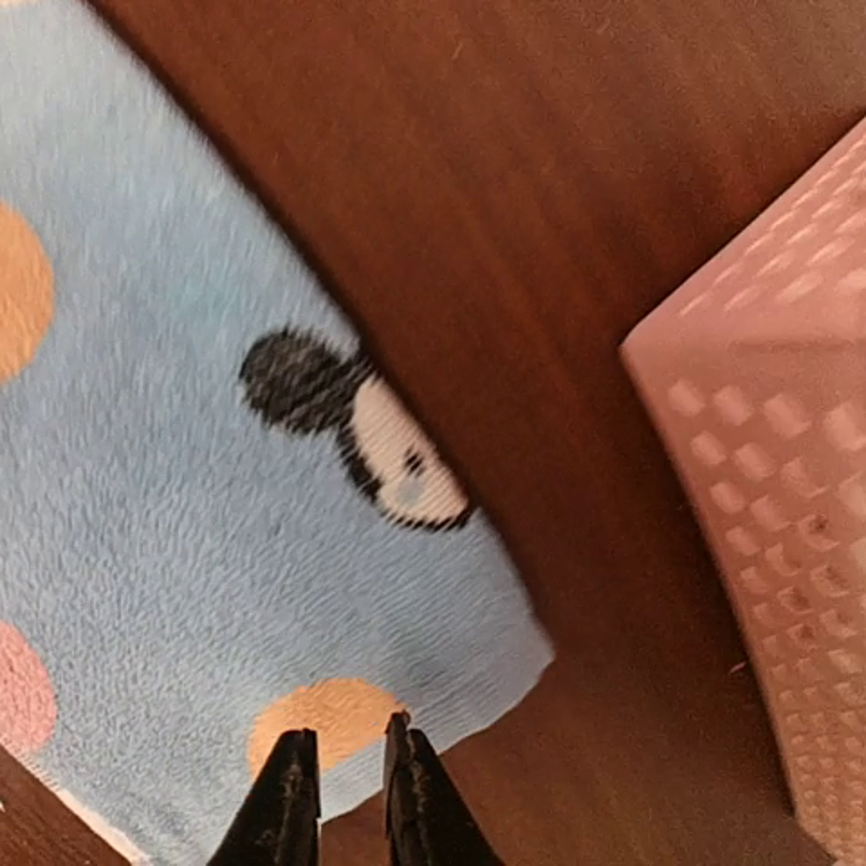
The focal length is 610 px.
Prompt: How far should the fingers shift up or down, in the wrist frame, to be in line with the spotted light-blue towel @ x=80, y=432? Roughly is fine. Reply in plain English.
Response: According to the wrist camera, the spotted light-blue towel @ x=80, y=432 sits relative to the claw's center line at 0.04 m up.

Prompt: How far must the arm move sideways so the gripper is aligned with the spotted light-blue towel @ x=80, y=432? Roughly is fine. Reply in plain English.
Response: With respect to the gripper tips, the lateral displacement of the spotted light-blue towel @ x=80, y=432 is 0.06 m left.

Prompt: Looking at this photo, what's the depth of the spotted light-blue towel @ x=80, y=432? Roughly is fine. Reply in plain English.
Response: In camera coordinates, the spotted light-blue towel @ x=80, y=432 has a depth of 0.12 m.

